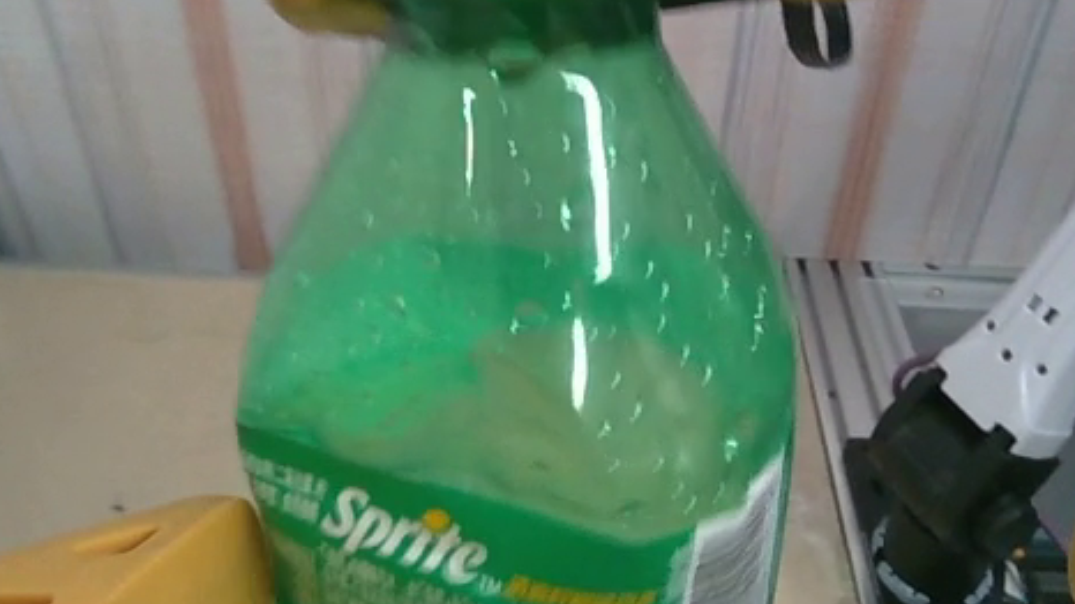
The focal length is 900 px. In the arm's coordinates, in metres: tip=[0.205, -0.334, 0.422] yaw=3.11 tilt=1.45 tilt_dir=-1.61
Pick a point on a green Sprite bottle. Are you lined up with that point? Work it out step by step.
Green Sprite bottle: pixel (529, 411)
Going straight down, the gripper lands at: (660, 527)
Offset right in the image ≈ -0.013 m
Offset up in the image ≈ -0.004 m
Image right, in the arm's axes = (cos(yaw), sin(yaw)) = (cos(3.11), sin(3.11)) = (-1.000, 0.032)
Image up, in the arm's axes = (-sin(yaw), cos(yaw)) = (-0.032, -1.000)
Move = offset right × image right + offset up × image up = -0.013 × (-1.000, 0.032) + (-0.004) × (-0.032, -1.000) = (0.013, 0.004) m
New position = tip + move = (0.205, -0.334) + (0.013, 0.004) = (0.218, -0.330) m
Length of the move = √(0.013² + 0.004²) = 0.014 m
Lined up (within 0.02 m)? 0.014 < 0.02, so yes
